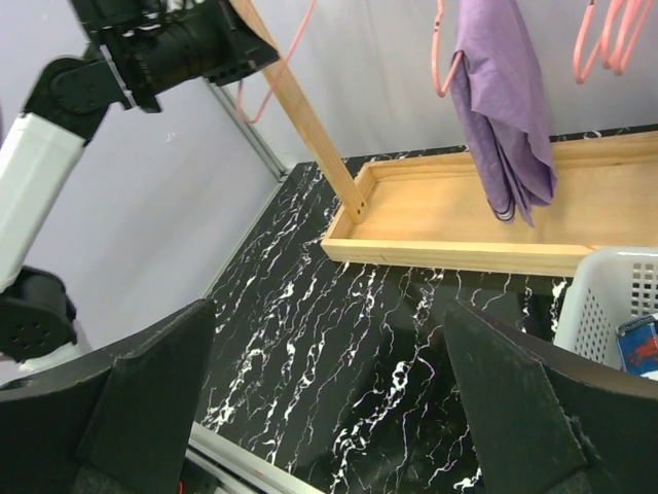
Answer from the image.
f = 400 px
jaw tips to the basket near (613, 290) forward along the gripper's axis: 6.9 inches
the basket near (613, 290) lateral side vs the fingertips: right
